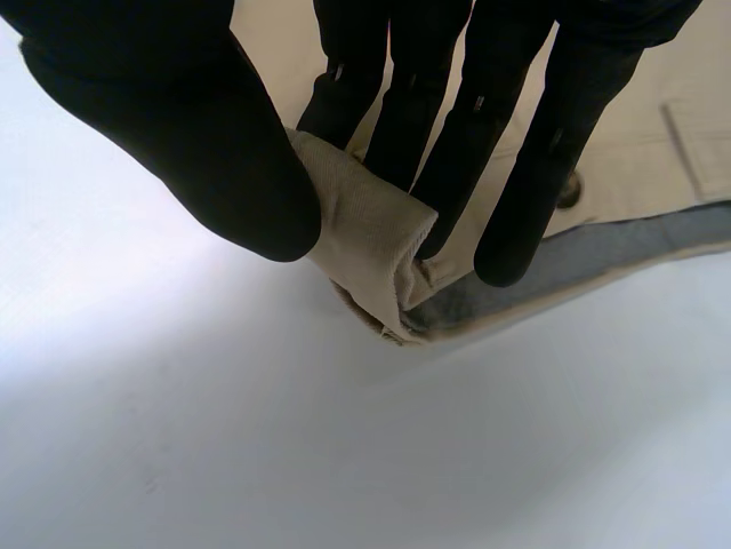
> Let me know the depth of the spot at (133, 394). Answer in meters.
Roughly 0.152 meters.
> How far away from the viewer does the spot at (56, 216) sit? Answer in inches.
I'd say 6.5 inches.
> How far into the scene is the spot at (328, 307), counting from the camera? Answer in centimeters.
It's 16.9 centimeters away.
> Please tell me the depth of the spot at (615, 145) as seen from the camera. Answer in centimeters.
I'd say 21.4 centimeters.
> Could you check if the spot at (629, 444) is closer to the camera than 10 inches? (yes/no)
Yes
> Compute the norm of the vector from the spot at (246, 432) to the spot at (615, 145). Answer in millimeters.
About 207 millimeters.
